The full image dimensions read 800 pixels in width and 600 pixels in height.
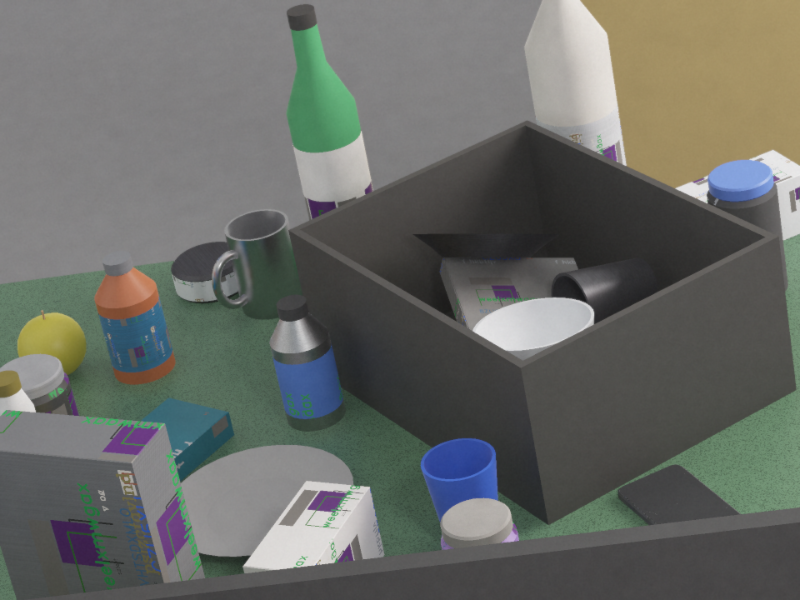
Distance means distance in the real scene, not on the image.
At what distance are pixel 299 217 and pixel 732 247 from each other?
8.015 feet

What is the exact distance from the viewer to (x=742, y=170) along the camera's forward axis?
100.53 inches

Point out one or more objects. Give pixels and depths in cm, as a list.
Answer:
- can [200,272]: 278.9 cm
- box [321,529]: 223.7 cm

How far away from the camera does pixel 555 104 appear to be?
8.737ft

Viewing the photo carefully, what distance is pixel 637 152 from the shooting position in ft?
13.465

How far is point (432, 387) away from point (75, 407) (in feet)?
1.282

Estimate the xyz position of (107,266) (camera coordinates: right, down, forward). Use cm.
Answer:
(-30.2, -3.5, 262.4)

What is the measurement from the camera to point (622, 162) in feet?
8.926

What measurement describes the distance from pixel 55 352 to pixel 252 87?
9.012 feet

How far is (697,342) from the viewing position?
7.696 feet

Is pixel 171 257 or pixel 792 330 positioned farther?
pixel 171 257

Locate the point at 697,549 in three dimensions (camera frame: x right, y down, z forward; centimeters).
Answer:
(23.2, 19.5, 198.1)

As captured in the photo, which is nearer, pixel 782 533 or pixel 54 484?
pixel 782 533

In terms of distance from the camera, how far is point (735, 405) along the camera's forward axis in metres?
2.401

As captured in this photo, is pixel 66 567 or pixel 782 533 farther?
pixel 66 567

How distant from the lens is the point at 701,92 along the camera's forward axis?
4.046 meters

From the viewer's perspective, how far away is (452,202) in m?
2.636

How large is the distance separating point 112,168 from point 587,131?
258.7 cm
